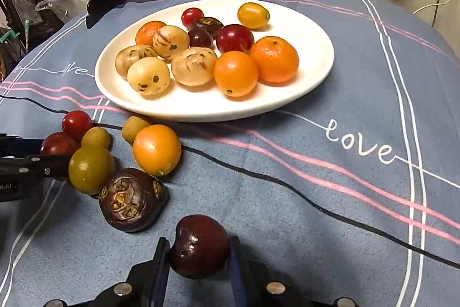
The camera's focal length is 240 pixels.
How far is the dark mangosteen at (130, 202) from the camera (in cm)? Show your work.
Actual span ≈ 4.3 cm
Edges: (115, 228), (148, 174)
Span in the image = √((148 − 115)² + (228 − 174)²) = 63 px
Distance = focal length × actual span / span in the image = 240 × 4.3 / 63 = 16.4 cm
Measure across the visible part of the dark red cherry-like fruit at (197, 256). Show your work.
Actual span ≈ 3.2 cm
Edges: (191, 279), (209, 217)
Span in the image = √((209 − 191)² + (279 − 217)²) = 65 px
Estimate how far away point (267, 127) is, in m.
0.182
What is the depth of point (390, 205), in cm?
13.1
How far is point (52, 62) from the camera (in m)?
0.326
